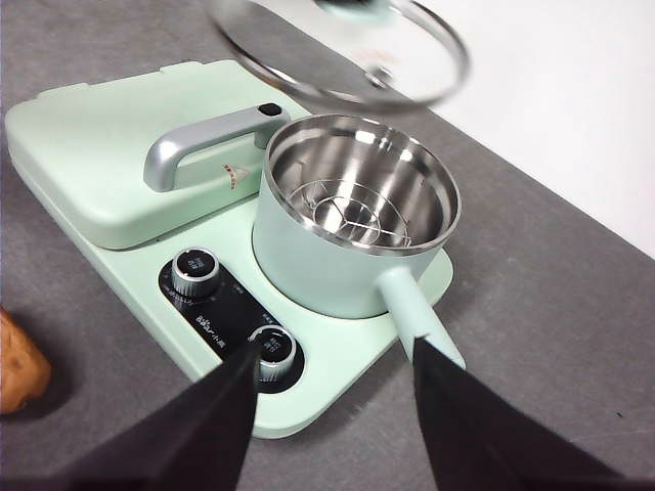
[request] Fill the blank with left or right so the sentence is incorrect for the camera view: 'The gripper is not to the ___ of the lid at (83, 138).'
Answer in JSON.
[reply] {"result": "right"}
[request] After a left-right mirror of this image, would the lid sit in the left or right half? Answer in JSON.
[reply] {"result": "right"}
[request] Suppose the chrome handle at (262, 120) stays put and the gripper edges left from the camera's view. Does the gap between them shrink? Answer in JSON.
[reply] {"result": "yes"}
